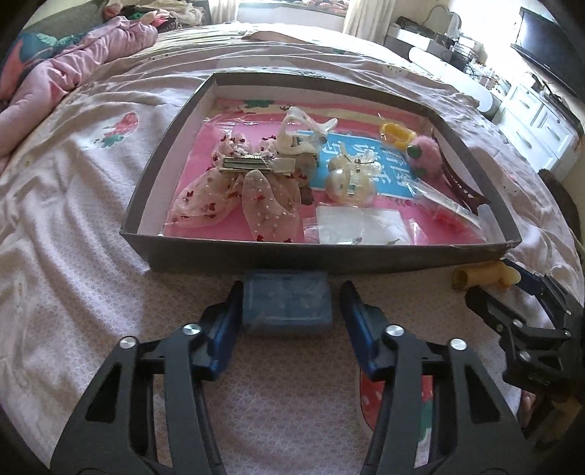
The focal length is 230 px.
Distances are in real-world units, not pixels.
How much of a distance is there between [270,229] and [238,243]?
1.37 inches

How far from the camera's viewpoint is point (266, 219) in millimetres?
123

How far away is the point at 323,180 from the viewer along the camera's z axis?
0.548 ft

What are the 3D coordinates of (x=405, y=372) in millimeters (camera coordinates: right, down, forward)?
(35, 43, 53)

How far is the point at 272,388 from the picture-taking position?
88 millimetres

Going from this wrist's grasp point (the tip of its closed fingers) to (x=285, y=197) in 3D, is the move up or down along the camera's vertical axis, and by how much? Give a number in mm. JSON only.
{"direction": "up", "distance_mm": 55}

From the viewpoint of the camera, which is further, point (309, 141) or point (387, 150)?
point (387, 150)

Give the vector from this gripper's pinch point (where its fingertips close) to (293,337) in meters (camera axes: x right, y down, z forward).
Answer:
(0.001, 0.015, -0.031)

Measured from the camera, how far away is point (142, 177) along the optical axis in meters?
0.105

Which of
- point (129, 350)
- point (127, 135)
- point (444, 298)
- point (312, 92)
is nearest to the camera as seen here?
point (129, 350)

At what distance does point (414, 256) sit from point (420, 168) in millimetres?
122

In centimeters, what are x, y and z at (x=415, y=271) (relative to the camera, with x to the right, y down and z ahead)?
(8.3, 2.6, 13.3)

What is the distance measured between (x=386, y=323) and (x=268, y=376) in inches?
2.33

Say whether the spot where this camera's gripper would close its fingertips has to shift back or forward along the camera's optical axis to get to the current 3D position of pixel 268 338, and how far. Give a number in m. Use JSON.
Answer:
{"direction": "back", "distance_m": 0.028}

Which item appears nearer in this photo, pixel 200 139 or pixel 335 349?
pixel 335 349

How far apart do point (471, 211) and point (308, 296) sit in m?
0.189

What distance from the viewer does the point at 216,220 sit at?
127 mm

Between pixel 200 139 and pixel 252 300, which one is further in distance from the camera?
pixel 200 139

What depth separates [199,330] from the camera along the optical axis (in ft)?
0.241

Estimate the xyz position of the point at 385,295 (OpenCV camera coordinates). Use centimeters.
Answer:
(5.6, 3.7, 12.3)

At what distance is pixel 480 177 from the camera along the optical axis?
178 millimetres

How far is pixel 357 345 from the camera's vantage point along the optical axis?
0.268 ft

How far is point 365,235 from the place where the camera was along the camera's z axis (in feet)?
0.437

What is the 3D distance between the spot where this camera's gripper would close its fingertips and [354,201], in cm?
7.2

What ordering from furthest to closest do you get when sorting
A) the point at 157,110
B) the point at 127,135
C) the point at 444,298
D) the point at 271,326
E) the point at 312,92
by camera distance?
the point at 312,92 → the point at 157,110 → the point at 127,135 → the point at 444,298 → the point at 271,326

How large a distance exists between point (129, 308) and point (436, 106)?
57.5 centimetres

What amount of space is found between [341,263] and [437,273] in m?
0.083
